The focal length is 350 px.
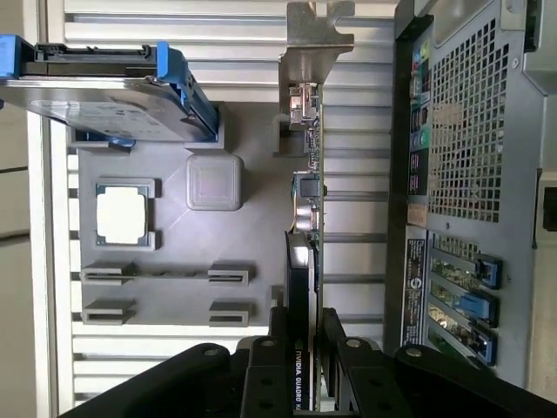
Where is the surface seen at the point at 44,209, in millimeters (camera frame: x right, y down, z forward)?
(-219, -3, 319)

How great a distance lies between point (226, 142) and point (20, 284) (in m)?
1.264

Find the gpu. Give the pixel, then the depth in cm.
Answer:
(306,219), 16.7 cm

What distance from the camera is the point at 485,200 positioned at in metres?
0.189

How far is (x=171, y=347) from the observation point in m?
0.328

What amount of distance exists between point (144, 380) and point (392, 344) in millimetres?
270

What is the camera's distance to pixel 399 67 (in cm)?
29.2

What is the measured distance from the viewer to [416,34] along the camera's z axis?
278mm

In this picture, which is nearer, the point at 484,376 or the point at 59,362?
the point at 484,376

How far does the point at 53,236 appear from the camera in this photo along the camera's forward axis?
322 mm

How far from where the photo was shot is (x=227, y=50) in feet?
1.015

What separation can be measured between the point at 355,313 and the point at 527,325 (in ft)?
0.596

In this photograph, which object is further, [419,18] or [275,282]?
[275,282]

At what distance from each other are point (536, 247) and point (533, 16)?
0.356 ft

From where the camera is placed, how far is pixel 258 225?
0.315 metres

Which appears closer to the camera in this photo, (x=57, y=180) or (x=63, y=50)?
(x=63, y=50)

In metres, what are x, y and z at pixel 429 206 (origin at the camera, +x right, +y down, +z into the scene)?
(0.113, -0.004, 0.258)

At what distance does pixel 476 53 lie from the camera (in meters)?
0.200

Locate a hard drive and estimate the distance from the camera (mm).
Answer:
(105, 99), 183 mm

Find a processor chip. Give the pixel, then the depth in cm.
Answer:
(124, 215), 29.8 cm
